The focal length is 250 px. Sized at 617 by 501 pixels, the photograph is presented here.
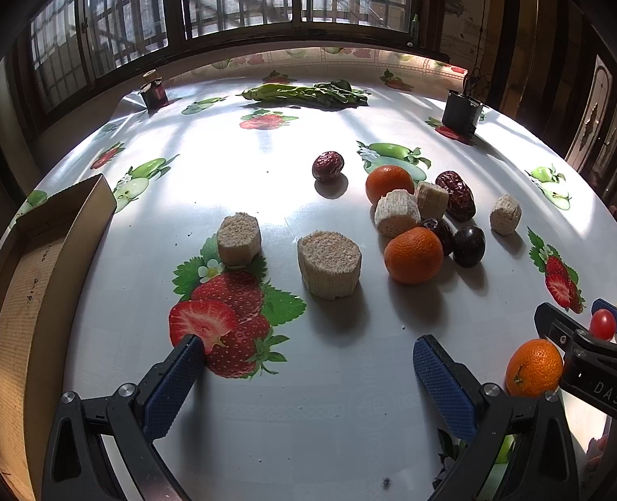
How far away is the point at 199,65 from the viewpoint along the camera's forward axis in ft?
1.45

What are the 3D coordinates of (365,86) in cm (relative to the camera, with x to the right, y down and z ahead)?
(11.6, -34.3, 42.2)

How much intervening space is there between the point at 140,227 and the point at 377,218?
6.83 inches

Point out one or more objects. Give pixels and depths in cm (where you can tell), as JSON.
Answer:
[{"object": "cardboard box", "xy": [37, 274]}, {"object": "small jar", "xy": [153, 91], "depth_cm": 39.2}, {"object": "dark plum", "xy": [468, 245], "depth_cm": 12.7}]

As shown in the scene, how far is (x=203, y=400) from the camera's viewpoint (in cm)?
9.0

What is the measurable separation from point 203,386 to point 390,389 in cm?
8.6

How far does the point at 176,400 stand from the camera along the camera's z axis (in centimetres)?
7.2

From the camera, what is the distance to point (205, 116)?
31.4 cm

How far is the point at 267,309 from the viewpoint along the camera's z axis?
0.12 m

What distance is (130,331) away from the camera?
0.11 metres

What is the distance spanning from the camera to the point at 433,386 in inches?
3.15

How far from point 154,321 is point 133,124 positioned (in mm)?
478

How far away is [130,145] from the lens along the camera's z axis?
28.0 cm

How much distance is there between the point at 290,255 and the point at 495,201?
20.0cm

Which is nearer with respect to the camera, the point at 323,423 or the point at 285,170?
the point at 323,423

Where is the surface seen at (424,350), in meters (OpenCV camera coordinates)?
(0.051, 0.043, 0.093)

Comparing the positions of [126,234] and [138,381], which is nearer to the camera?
[138,381]

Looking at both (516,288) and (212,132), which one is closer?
(516,288)
